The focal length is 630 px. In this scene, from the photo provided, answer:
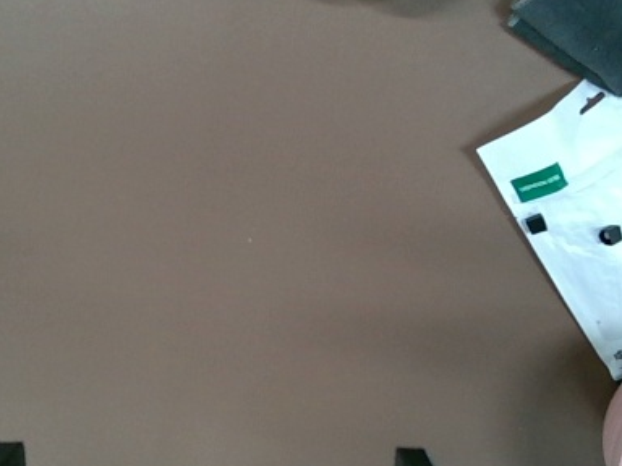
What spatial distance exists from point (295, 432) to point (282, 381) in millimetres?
58

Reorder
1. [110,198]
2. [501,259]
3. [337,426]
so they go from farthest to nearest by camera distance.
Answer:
[337,426] > [501,259] > [110,198]

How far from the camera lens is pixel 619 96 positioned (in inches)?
20.92

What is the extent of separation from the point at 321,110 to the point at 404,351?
23.8cm

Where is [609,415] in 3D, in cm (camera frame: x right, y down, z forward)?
(26.3, 16.2, 57.6)

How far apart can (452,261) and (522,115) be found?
5.43 inches

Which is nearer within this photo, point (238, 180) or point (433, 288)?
point (238, 180)

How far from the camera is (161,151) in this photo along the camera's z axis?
534mm

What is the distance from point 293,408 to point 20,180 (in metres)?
0.33

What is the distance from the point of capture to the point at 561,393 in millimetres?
618

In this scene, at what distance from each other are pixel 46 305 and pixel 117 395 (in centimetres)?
11.3

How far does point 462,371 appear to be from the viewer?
0.61m

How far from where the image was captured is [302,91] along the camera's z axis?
0.53 m

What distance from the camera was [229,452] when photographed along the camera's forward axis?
619 mm

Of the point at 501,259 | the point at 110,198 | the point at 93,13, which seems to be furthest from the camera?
the point at 501,259

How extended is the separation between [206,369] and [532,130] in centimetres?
36.1

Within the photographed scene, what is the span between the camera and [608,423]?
57.6 cm

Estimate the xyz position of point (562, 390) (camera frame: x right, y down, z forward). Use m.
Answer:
(0.238, 0.150, 0.617)

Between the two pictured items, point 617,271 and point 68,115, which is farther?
point 617,271

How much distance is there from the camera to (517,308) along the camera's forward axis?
59.1cm

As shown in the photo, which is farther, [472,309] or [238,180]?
[472,309]

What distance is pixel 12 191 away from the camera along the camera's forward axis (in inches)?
21.10

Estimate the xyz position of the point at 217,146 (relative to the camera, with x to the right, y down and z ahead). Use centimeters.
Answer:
(-8.1, -7.5, 53.5)
